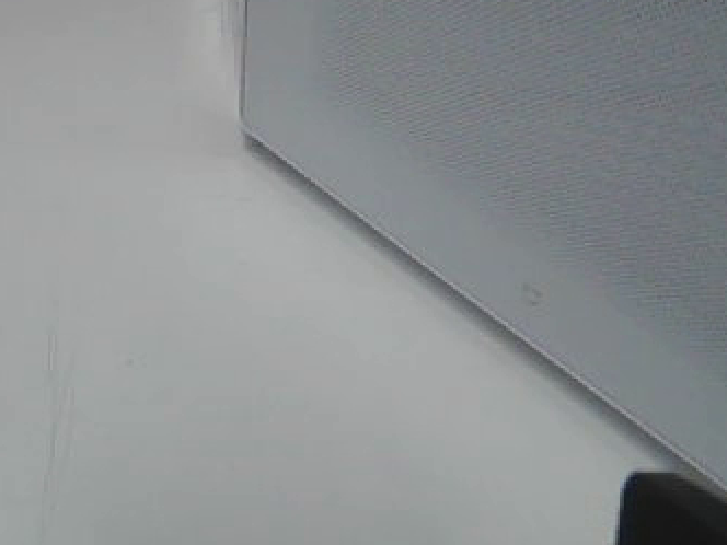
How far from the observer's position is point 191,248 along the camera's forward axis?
0.49m

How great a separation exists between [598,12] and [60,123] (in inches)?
11.45

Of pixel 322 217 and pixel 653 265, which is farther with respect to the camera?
pixel 322 217

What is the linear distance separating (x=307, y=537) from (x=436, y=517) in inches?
1.95

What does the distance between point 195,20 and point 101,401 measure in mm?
273

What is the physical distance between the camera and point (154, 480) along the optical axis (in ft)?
1.33

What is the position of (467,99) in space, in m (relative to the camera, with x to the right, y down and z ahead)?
(0.039, -0.066, 0.422)

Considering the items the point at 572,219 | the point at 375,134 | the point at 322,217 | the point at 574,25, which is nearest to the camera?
the point at 574,25

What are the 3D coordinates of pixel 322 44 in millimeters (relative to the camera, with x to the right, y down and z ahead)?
(-18, -97, 467)

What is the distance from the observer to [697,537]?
10.6 centimetres

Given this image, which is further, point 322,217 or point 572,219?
point 322,217

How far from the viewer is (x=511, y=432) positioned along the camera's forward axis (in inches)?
17.29

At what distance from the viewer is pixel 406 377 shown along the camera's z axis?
1.485ft

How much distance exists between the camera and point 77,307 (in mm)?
459

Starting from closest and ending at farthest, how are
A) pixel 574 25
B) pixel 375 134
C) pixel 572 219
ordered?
pixel 574 25 < pixel 572 219 < pixel 375 134

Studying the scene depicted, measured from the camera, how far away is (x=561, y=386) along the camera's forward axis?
18.08 inches

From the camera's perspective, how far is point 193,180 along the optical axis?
524mm

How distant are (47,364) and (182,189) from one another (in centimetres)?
12.2

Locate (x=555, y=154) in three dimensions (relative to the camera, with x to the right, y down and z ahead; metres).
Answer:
(0.068, -0.042, 0.404)

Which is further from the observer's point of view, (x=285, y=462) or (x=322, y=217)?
(x=322, y=217)

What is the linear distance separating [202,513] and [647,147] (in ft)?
0.66

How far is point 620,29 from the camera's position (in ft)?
1.19

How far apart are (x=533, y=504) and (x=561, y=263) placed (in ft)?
0.30
